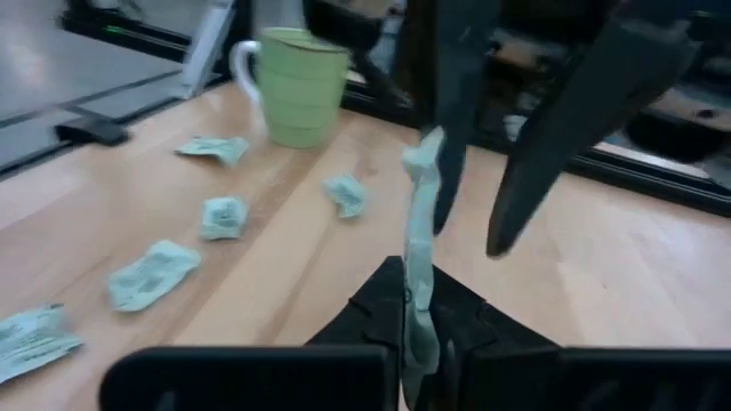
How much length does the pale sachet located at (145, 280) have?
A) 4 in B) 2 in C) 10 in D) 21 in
B

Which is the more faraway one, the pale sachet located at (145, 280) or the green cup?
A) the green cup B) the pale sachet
A

